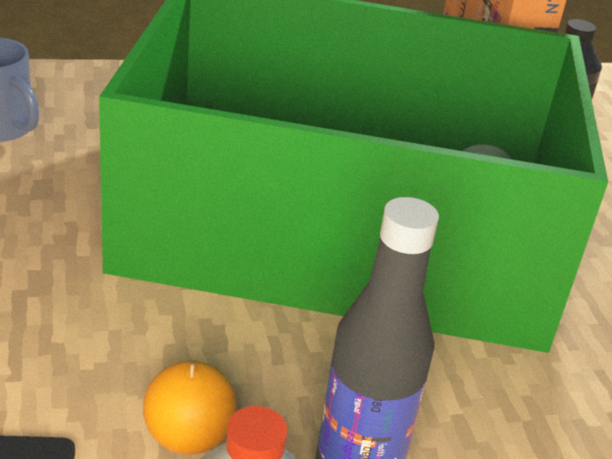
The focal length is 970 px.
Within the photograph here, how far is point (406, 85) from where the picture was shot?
955 millimetres

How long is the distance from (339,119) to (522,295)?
1.008 feet

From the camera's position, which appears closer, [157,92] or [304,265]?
[304,265]

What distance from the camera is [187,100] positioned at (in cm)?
100.2

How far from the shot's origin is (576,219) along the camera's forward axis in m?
0.721

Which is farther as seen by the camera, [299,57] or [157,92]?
[299,57]

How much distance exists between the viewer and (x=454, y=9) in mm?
1120

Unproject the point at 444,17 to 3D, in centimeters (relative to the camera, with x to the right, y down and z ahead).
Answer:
(13.0, -20.1, 91.2)

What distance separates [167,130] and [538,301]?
12.64 inches

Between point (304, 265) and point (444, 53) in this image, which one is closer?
point (304, 265)

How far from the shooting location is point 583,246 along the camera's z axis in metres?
0.734

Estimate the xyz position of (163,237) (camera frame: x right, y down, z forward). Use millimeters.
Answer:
(-117, 7, 789)

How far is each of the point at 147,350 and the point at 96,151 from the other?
0.295 metres

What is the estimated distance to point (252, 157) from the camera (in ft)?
2.402

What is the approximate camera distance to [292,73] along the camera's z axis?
3.169ft

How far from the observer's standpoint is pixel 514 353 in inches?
31.25

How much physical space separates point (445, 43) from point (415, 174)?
0.826ft
